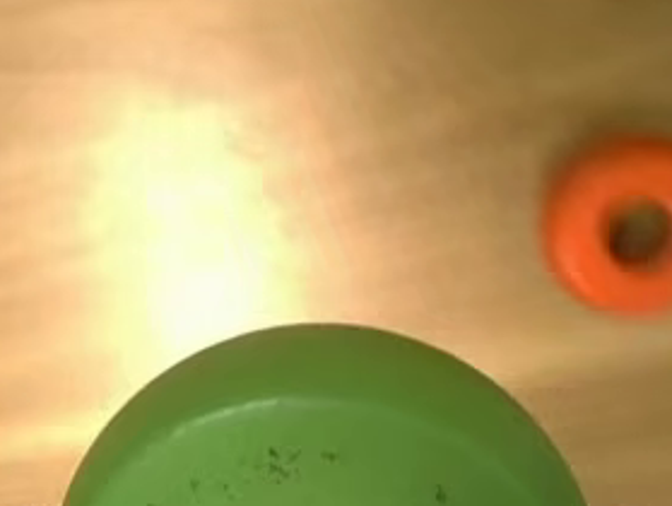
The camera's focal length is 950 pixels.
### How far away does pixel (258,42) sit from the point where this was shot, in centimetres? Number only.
22.5

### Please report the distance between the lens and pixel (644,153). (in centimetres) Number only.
21.3

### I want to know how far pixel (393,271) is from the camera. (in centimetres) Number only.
24.2

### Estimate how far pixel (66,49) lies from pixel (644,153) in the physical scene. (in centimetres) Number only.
13.9

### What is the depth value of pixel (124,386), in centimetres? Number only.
25.5

